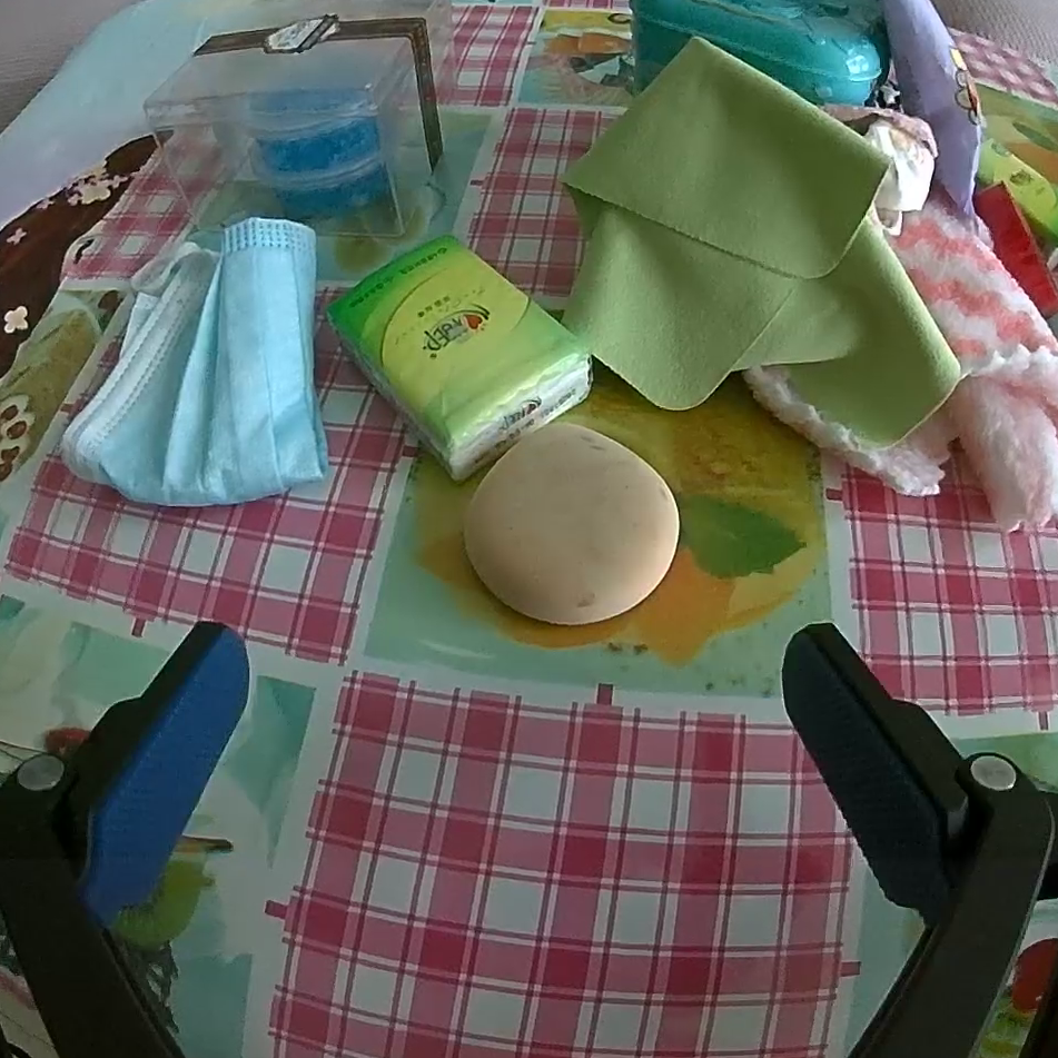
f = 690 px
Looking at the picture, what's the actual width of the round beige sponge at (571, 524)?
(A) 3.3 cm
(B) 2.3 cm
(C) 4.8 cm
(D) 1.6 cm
(C) 4.8 cm

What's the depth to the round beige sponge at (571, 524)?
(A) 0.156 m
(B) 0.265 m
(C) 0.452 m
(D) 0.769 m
(A) 0.156 m

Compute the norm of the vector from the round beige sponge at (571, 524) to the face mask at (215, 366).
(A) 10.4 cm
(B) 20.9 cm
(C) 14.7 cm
(A) 10.4 cm

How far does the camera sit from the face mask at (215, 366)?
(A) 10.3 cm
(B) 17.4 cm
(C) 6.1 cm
(B) 17.4 cm

